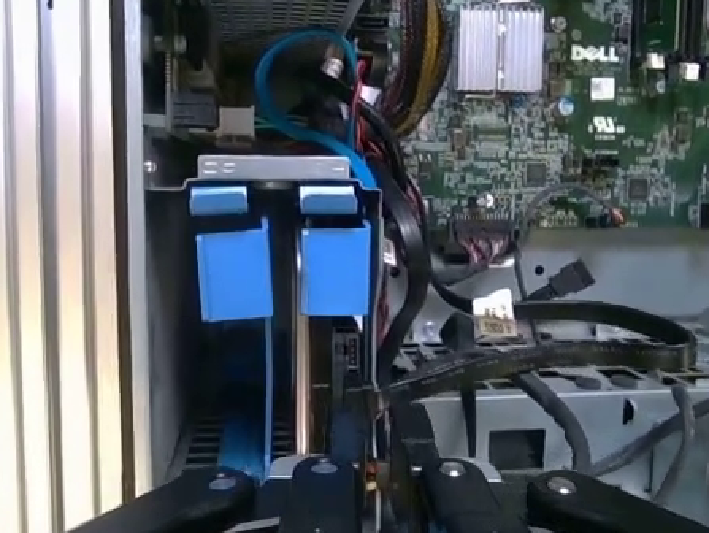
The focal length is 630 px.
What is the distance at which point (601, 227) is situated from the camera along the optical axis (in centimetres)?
33.8

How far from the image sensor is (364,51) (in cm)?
29.4

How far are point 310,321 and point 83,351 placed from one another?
0.191m

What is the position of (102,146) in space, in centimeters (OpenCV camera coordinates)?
(-13.1, -6.2, 31.6)

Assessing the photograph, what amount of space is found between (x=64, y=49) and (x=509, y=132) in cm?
23.4

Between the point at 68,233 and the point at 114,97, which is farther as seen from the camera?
the point at 68,233

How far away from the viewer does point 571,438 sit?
259 millimetres

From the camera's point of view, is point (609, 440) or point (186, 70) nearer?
point (186, 70)

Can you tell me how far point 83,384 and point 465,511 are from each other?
0.281 metres

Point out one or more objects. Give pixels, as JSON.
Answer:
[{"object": "dark wire", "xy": [594, 314]}]

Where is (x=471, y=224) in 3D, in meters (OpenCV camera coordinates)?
(0.060, -0.022, 0.327)

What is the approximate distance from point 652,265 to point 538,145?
102mm

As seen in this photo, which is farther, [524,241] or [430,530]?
[524,241]

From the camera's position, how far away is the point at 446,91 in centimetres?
31.9

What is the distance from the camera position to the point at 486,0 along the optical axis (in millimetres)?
314

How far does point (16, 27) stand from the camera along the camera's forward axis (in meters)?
0.302

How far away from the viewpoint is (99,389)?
0.333 meters

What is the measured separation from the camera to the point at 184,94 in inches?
7.56
